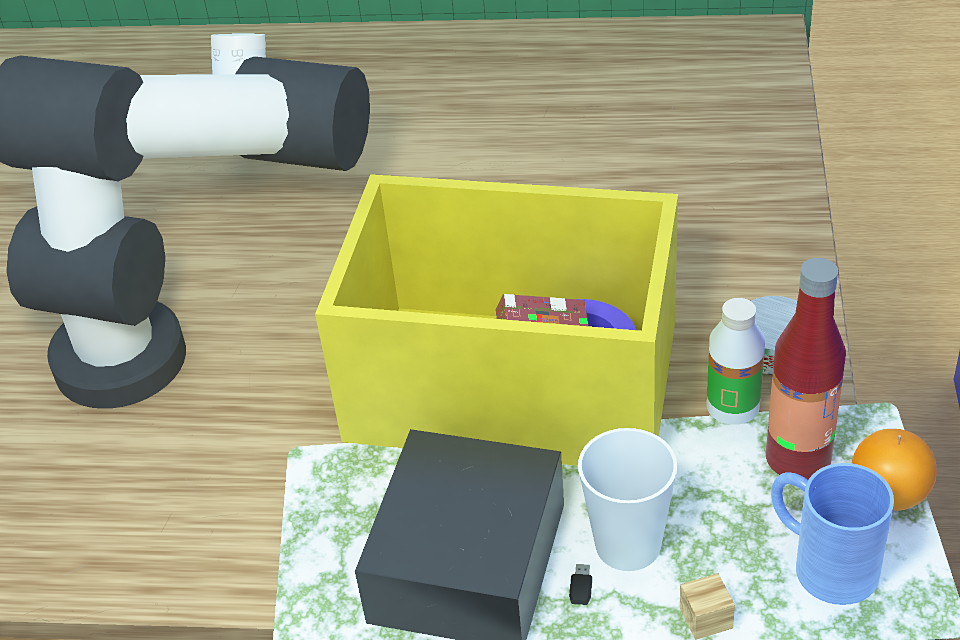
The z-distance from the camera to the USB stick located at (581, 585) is 1.3 meters.
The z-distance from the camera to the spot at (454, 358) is 1.3 meters.
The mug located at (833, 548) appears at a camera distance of 1.2 meters.
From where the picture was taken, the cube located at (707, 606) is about 1.2 meters away.
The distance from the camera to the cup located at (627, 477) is 1.3 meters.
